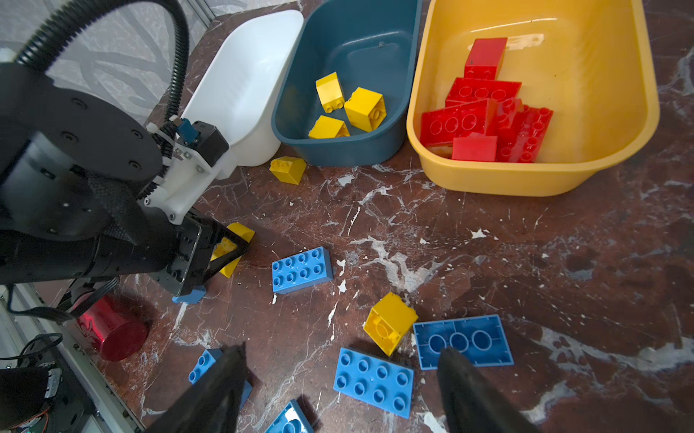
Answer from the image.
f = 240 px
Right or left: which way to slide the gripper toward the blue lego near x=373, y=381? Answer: Right.
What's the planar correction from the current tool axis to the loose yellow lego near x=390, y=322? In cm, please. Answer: Right 4.6 centimeters, down 7.8 centimeters.
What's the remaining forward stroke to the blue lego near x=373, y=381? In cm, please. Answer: Approx. 6.1 centimeters.
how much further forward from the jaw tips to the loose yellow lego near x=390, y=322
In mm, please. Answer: Approx. 84 millimeters.
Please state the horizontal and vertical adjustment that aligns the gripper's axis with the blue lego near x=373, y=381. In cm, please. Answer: Right 3.1 centimeters, down 11.6 centimeters.
